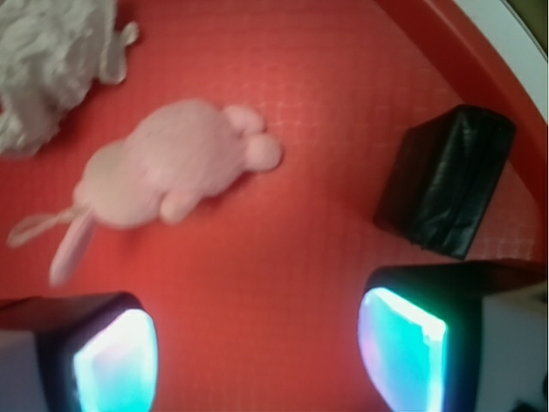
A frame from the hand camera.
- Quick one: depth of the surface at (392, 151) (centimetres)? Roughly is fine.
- 12 cm
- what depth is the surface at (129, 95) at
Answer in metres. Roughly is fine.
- 0.14 m
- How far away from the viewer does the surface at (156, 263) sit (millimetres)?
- 148 mm
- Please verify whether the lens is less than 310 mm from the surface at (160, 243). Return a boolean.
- true
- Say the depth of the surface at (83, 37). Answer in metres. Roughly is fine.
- 0.11 m
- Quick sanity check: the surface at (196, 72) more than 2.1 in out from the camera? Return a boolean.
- true
